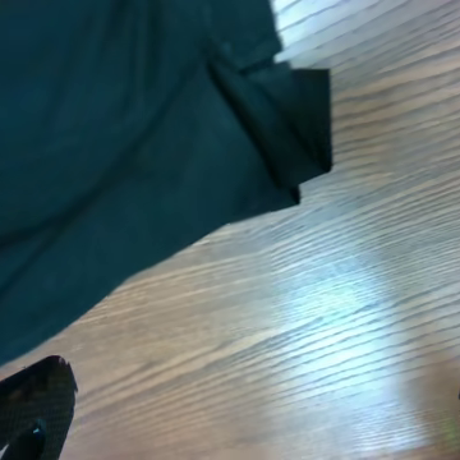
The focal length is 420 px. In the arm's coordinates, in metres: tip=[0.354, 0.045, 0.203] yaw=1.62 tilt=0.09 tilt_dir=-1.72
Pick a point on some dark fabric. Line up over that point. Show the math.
Dark fabric: at (87, 128)
Where the gripper would land: (296, 158)
Gap right in the picture ≈ -0.149 m
Gap up in the picture ≈ 0.017 m
Picture right, in the arm's axes = (cos(yaw), sin(yaw)) = (cos(1.62), sin(1.62)) = (-0.049, 0.999)
Picture up, in the arm's axes = (-sin(yaw), cos(yaw)) = (-0.999, -0.049)
Move = gap right × picture right + gap up × picture up = -0.149 × (-0.049, 0.999) + 0.017 × (-0.999, -0.049) = (-0.010, -0.150) m
Target = tip + move = (0.354, 0.045) + (-0.010, -0.150) = (0.344, -0.105) m
Length of the move = √((-0.010)² + (-0.150)²) = 0.150 m
Already lined up (within 0.02 m)? 0.150 ≥ 0.02, so no
